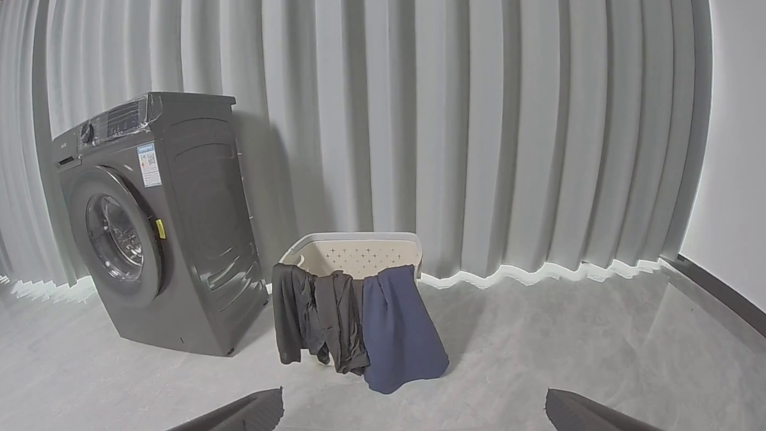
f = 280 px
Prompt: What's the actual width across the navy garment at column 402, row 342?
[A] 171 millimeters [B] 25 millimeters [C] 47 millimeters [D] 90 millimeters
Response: [A]

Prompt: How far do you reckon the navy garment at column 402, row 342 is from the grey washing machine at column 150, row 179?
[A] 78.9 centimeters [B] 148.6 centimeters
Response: [A]

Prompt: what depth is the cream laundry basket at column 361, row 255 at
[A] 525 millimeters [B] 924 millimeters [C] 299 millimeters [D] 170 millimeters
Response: [B]

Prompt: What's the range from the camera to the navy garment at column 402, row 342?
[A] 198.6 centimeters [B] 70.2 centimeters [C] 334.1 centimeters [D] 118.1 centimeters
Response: [B]

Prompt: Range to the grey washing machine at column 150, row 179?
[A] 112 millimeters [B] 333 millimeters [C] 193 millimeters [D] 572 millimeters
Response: [D]

